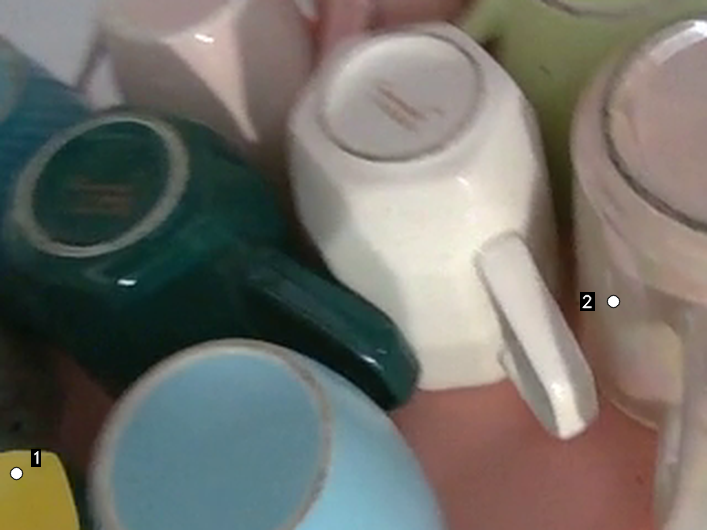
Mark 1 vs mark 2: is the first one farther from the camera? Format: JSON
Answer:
{"result": false}
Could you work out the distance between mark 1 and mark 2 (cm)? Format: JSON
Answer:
{"result_cm": 17.8}
